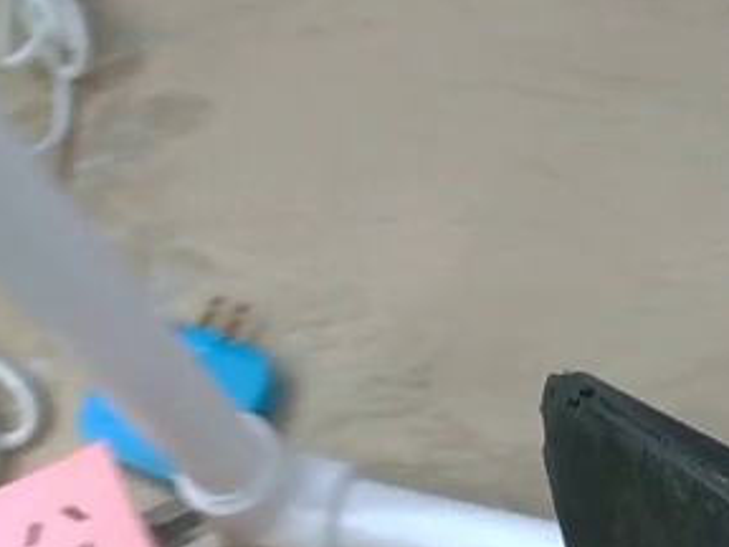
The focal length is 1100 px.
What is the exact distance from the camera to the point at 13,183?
210mm

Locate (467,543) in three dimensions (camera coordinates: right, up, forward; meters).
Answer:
(0.028, -0.078, 0.328)

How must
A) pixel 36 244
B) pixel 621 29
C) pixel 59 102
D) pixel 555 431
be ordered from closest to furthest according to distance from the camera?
1. pixel 555 431
2. pixel 36 244
3. pixel 621 29
4. pixel 59 102

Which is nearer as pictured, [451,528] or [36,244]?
[36,244]

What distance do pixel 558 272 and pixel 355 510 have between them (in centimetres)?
11.6

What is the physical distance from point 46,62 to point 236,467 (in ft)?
0.92

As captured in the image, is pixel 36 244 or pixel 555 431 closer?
pixel 555 431

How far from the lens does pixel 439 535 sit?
1.087 feet

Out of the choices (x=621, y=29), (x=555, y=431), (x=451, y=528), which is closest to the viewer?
(x=555, y=431)

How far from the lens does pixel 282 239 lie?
1.425ft

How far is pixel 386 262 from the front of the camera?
16.39 inches

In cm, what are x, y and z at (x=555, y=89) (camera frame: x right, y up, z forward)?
(7.3, 7.2, 43.7)

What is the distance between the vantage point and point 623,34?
0.44 meters

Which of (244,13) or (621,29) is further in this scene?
(244,13)

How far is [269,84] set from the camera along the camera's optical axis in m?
0.48

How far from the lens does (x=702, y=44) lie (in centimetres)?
43.1

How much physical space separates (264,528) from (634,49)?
23.4cm

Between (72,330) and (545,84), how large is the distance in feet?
0.82

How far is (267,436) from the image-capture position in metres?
0.33

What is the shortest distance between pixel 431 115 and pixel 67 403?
0.18 metres

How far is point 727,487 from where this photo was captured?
105 mm

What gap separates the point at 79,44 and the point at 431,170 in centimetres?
19.2

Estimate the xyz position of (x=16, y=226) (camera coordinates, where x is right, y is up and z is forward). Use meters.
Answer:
(-0.071, 0.009, 0.217)
